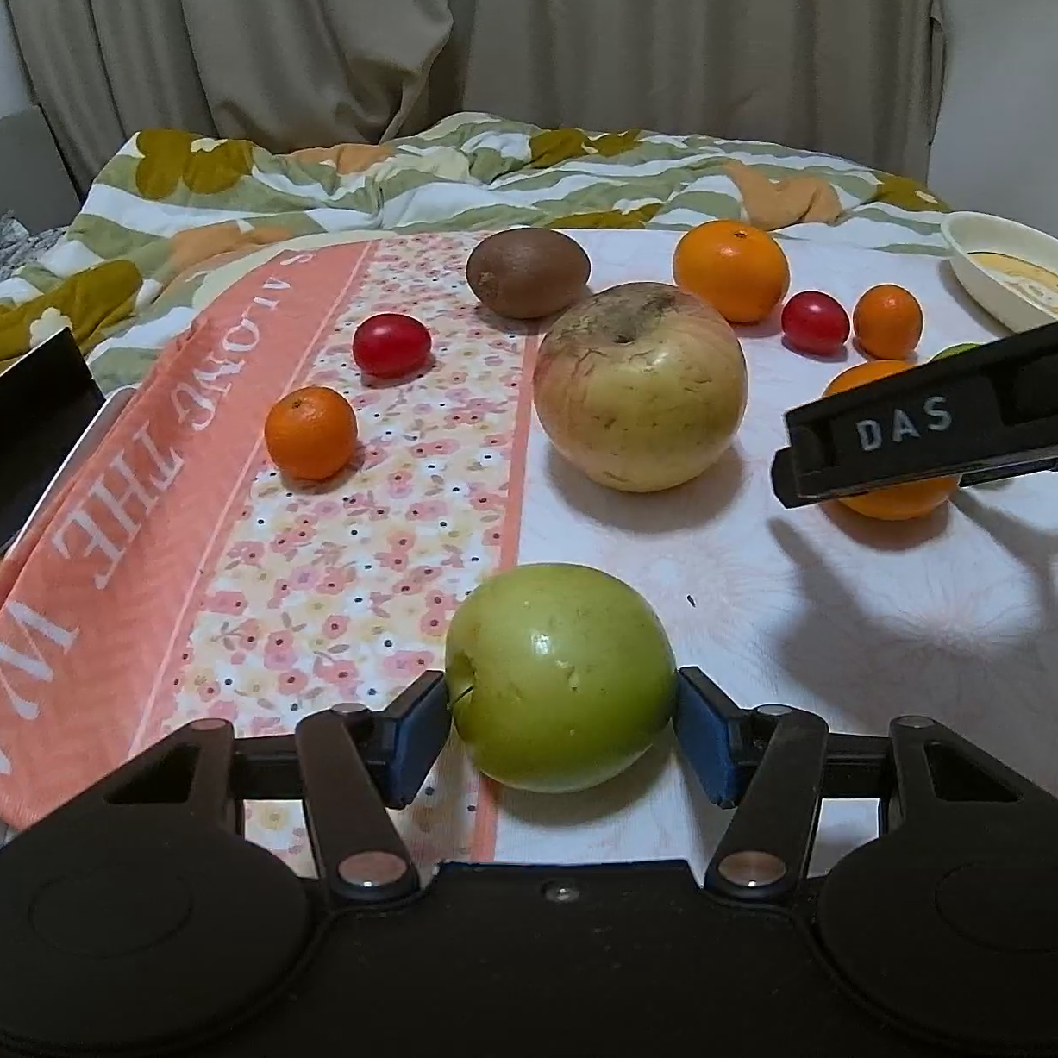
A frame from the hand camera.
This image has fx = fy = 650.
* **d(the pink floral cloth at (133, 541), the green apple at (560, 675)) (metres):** 0.180
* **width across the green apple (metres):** 0.050
